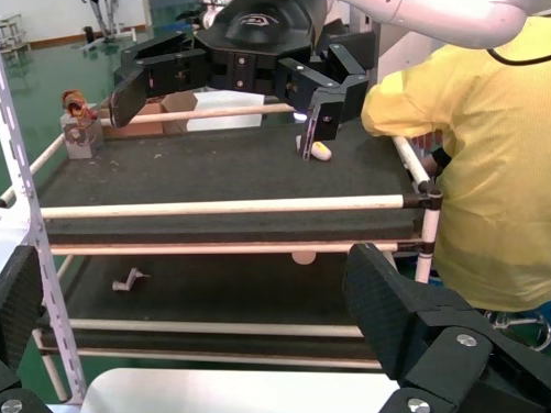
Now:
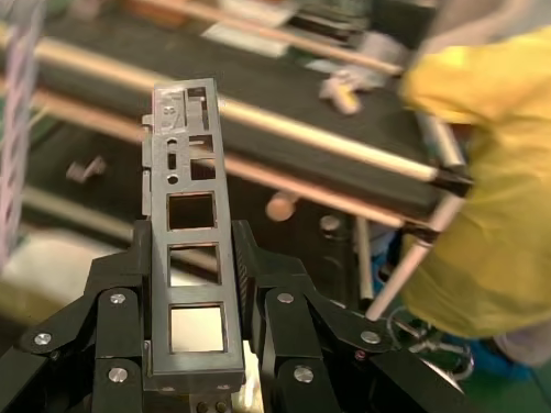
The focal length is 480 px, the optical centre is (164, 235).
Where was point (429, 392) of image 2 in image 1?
on the gripper
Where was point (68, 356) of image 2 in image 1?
on the gripper
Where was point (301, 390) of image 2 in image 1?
on the gripper
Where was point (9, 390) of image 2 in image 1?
on the gripper
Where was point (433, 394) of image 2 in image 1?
on the gripper
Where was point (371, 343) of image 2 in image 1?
on the gripper
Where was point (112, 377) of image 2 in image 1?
on the gripper
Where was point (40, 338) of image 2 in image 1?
on the gripper
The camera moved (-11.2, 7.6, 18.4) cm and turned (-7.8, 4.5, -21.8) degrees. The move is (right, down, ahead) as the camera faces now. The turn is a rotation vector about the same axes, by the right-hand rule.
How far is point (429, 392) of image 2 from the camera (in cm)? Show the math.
In image 1: it moves with the camera, so can't triangulate
Estimated depth ≈ 9.1 cm
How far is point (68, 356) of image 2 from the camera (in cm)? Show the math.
In image 1: it moves with the camera, so can't triangulate
Estimated depth ≈ 10.8 cm
